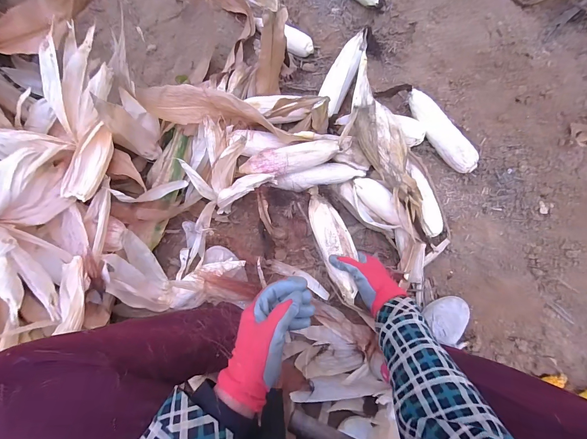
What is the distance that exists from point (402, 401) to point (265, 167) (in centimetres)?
46.5

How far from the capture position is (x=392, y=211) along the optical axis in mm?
614

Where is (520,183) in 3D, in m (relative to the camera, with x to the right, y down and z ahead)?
(0.462, -0.073, 0.599)

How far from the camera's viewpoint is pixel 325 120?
1.970ft

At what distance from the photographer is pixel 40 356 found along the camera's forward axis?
303mm

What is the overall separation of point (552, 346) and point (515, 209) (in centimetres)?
28.0

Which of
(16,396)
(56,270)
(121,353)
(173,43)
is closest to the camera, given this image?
(16,396)

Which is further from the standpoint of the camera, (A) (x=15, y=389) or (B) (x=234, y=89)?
(B) (x=234, y=89)

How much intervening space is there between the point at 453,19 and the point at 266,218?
23.36 inches

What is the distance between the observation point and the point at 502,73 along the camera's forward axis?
0.593m

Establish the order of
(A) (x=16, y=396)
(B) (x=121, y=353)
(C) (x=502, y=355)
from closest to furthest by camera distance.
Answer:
(A) (x=16, y=396)
(B) (x=121, y=353)
(C) (x=502, y=355)

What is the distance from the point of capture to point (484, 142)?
0.617m

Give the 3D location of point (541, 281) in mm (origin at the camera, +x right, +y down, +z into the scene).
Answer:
(498, 124, 590)

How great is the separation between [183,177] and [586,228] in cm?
84.3

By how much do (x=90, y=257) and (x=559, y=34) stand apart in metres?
1.100

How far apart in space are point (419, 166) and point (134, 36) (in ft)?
2.918

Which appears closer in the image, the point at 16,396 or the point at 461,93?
the point at 16,396

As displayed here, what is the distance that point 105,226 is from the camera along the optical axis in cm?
54.6

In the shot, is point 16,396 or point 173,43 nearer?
point 16,396

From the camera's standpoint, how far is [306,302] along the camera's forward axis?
15.86 inches

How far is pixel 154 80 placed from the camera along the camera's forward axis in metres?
0.830

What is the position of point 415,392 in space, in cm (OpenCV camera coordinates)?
(14.8, 20.9, 35.5)

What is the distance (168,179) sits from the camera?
27.17 inches
